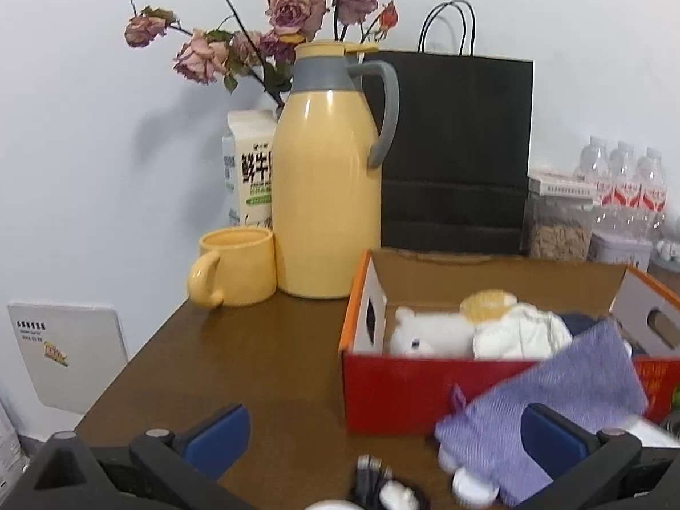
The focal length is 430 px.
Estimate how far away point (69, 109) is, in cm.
64.4
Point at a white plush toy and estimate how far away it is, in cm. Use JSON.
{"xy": [429, 335], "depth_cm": 35.1}
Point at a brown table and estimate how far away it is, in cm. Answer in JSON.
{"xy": [241, 366], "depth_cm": 37.8}
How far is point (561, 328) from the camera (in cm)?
34.0
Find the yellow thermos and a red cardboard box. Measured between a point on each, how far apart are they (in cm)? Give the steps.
Yellow thermos: pixel (326, 183), depth ≈ 46.9 cm
Red cardboard box: pixel (406, 395), depth ≈ 27.6 cm
Gap in the image plane ≈ 21.1 cm
Depth gap = 46.9 − 27.6 = 19.3 cm
Straight-line distance = √(gap in the image plane² + depth gap²) = √(21.1² + 19.3²) = 28.6 cm
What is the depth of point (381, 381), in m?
0.273
